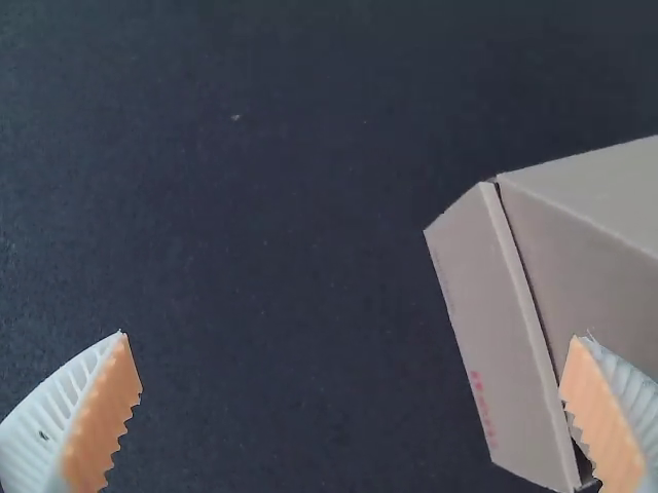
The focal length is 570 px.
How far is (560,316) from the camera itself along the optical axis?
0.187 meters

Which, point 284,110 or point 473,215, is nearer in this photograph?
point 473,215

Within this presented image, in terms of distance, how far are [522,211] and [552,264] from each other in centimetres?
2.2

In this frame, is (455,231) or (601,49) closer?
(455,231)

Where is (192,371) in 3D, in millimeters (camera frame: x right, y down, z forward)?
(-78, 55, 261)

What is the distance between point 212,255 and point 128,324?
0.056 metres

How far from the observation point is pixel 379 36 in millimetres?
307

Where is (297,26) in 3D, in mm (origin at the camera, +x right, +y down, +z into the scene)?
(-33, -132, 300)

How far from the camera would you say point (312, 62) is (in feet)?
0.977

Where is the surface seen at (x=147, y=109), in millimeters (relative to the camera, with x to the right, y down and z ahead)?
(-112, -80, 280)

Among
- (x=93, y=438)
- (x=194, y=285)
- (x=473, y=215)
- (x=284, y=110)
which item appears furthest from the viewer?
(x=284, y=110)

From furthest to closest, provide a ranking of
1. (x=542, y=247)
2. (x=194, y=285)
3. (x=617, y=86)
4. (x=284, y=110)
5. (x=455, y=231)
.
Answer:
1. (x=617, y=86)
2. (x=284, y=110)
3. (x=194, y=285)
4. (x=455, y=231)
5. (x=542, y=247)

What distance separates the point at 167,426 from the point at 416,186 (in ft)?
0.582

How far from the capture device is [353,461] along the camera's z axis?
0.264 metres

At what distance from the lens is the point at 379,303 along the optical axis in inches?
11.02

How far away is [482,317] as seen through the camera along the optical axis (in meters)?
0.237

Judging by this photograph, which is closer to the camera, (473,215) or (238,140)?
(473,215)

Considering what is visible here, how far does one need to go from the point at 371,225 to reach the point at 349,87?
0.256ft

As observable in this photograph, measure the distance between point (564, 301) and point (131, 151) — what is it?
223 mm

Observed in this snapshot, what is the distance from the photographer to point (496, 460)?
0.267m

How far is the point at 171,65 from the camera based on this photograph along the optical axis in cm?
28.6

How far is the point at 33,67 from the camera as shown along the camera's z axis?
0.274 meters

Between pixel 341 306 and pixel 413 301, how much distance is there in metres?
0.036
